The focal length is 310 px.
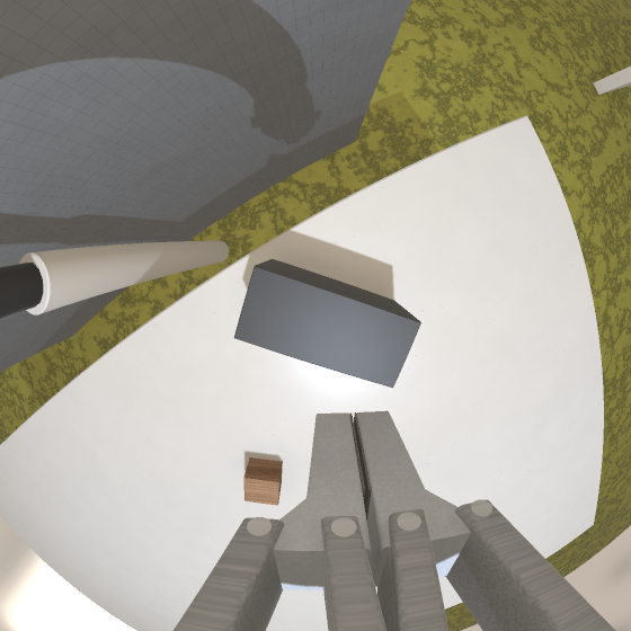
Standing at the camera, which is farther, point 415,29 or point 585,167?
point 585,167

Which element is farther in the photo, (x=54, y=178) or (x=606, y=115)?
(x=606, y=115)

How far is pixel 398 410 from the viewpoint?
36.8 centimetres

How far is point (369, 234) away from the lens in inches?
12.60

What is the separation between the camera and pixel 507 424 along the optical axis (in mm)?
376

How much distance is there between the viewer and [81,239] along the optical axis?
538mm

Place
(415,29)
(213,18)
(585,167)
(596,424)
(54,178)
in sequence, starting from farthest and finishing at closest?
(585,167)
(415,29)
(596,424)
(54,178)
(213,18)

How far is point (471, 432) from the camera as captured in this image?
37.7 centimetres

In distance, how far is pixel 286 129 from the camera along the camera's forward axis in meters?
0.671

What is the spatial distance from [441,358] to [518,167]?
25.7 cm

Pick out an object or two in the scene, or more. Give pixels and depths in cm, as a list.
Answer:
- cube (263,481): 34.4 cm
- box (326,322): 24.2 cm

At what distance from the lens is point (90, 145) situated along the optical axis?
1.005 feet

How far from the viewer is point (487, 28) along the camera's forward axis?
3.050ft

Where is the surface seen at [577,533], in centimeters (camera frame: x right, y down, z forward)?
(68.3, 56.9, 47.0)

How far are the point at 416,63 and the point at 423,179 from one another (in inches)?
48.45

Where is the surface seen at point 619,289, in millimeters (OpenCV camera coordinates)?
(1781, -155, 1226)

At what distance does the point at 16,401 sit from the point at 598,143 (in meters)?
4.019

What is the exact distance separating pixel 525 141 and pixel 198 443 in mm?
581
